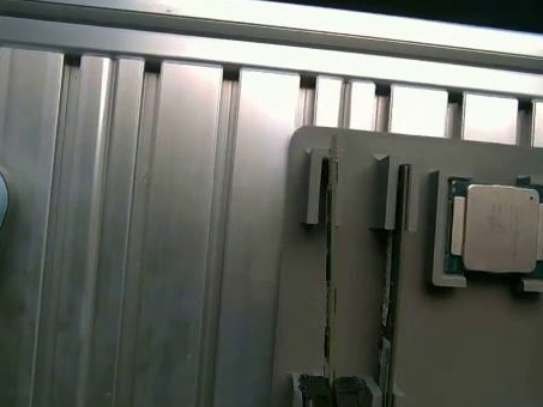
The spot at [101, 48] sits 24.5 centimetres from the camera.
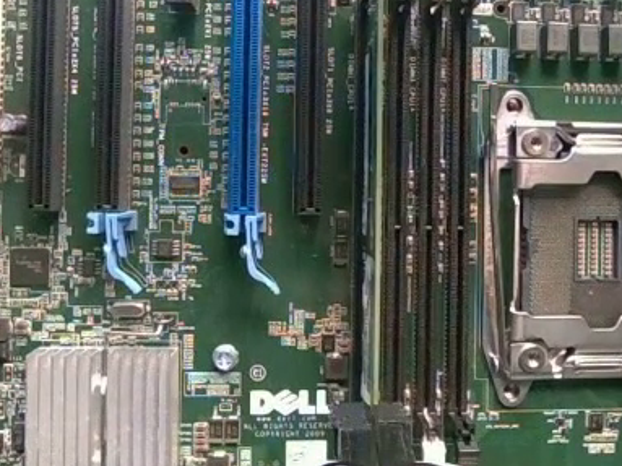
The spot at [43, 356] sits 19.9 centimetres from the camera.
